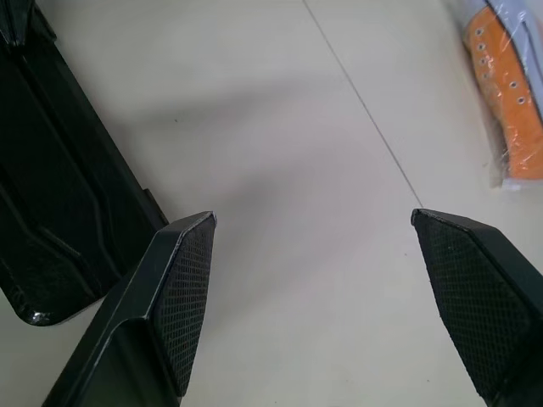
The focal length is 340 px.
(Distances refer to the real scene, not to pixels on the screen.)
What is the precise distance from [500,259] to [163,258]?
2.64 inches

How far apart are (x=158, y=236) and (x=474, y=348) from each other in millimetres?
73

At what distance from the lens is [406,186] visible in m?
0.35

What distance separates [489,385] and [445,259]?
2.8 centimetres

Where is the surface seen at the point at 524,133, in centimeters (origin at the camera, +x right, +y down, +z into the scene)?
(30.8, -8.4, 39.7)

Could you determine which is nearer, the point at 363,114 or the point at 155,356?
the point at 155,356

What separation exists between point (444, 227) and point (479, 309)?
0.02 m

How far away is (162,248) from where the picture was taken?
2.76 inches

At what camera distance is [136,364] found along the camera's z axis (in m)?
0.06

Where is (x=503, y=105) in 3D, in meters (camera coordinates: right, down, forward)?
(0.283, -0.118, 0.397)

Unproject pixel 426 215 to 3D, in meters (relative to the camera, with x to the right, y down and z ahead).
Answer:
(0.044, 0.003, 0.092)

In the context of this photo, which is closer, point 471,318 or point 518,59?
point 471,318

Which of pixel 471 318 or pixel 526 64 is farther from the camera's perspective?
pixel 526 64

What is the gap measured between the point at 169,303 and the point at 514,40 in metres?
0.49

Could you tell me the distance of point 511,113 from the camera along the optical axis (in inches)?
15.47

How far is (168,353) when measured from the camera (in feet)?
0.20

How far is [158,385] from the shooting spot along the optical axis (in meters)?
0.07

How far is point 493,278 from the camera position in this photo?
65mm

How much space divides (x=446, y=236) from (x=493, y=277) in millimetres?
19

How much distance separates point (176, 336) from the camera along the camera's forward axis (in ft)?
0.22

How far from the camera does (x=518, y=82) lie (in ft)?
1.28
